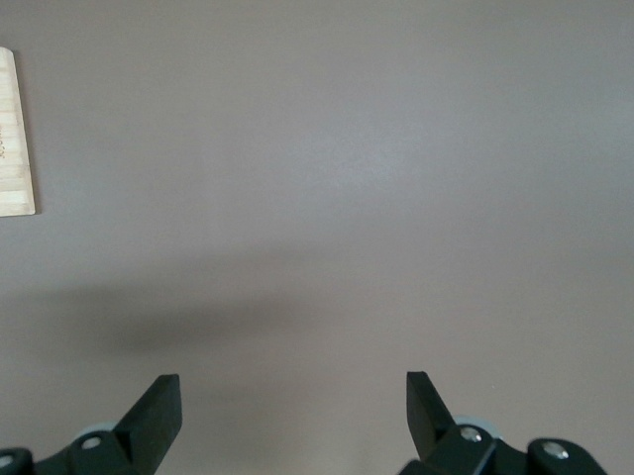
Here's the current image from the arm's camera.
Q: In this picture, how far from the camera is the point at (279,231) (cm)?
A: 59.1 centimetres or so.
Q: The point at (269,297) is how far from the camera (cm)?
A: Roughly 60.1 centimetres.
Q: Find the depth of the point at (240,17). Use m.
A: 0.557 metres.
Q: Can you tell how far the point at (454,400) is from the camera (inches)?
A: Maybe 24.8 inches.
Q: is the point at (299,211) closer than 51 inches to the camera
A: yes
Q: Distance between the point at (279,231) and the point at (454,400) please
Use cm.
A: About 39.9 centimetres.
